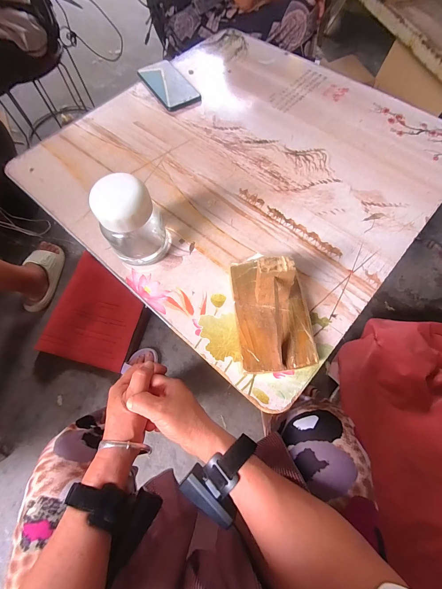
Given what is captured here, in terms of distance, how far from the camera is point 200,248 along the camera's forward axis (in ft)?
1.318

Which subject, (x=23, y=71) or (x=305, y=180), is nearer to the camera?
(x=305, y=180)

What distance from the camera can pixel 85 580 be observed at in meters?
0.259

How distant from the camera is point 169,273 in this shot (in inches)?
15.30

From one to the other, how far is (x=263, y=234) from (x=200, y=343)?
0.185 m

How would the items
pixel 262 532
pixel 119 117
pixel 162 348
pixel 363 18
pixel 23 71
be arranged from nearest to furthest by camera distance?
1. pixel 262 532
2. pixel 119 117
3. pixel 162 348
4. pixel 23 71
5. pixel 363 18

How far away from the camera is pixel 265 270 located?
281 millimetres

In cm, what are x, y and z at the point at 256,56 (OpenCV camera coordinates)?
(7.6, -51.3, 59.4)

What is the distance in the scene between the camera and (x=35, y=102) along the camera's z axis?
1303 millimetres

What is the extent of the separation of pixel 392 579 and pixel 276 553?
9.7cm

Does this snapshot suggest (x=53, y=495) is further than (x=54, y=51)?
No

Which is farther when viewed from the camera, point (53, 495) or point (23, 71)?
point (23, 71)

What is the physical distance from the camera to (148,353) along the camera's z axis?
81.6 cm

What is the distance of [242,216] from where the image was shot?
1.393 ft

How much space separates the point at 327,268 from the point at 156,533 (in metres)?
0.417

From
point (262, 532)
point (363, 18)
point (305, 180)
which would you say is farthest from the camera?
point (363, 18)

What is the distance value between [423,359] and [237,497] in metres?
0.554

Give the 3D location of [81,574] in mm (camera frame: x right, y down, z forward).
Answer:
(-130, 262, 259)

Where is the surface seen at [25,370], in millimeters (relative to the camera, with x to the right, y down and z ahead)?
(-606, 234, 857)

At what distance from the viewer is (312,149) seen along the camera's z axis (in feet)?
1.563

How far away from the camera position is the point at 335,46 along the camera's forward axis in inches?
57.05

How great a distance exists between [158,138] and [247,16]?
66.0 centimetres

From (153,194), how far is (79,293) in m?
0.598
